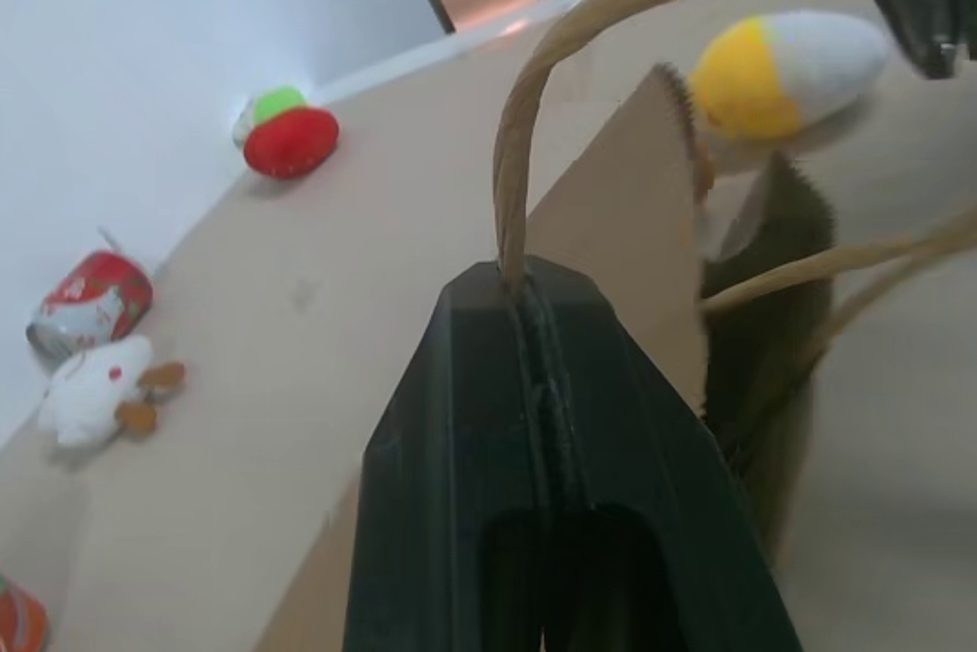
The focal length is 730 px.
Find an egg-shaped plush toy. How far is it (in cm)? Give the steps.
Location: (775, 73)
Edge pixels: (763, 14), (816, 120)
Size in the image = sqrt((816 - 763)**2 + (120 - 14)**2) = 119 px
Actual size ~ 5.6 cm
Depth = focal length * actual size / size in the image = 730 * 5.6 / 119 = 34.4 cm
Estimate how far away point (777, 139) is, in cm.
34.3
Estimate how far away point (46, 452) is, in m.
0.49
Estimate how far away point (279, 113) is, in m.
0.71
